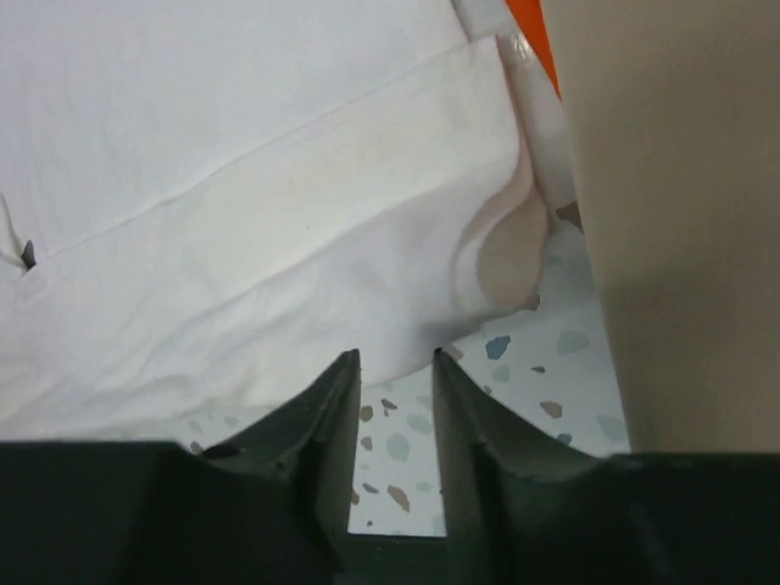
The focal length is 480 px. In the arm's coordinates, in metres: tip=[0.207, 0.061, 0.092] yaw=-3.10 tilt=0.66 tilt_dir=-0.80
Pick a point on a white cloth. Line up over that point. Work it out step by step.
White cloth: pixel (245, 201)
Going straight down, the gripper lands at: (480, 275)
Offset right in the image ≈ -0.135 m
Offset up in the image ≈ 0.023 m
Image right, in the arm's axes = (cos(yaw), sin(yaw)) = (cos(-3.10), sin(-3.10)) = (-0.999, -0.042)
Image up, in the arm's axes = (-sin(yaw), cos(yaw)) = (0.042, -0.999)
Move = offset right * image right + offset up * image up = -0.135 * (-0.999, -0.042) + 0.023 * (0.042, -0.999) = (0.136, -0.017) m
Goal = tip + move = (0.207, 0.061) + (0.136, -0.017) = (0.343, 0.044) m
Length of the move = sqrt(0.136^2 + (-0.017)^2) = 0.137 m
Lined up already (within 0.02 m)? 0.137 >= 0.02, so no
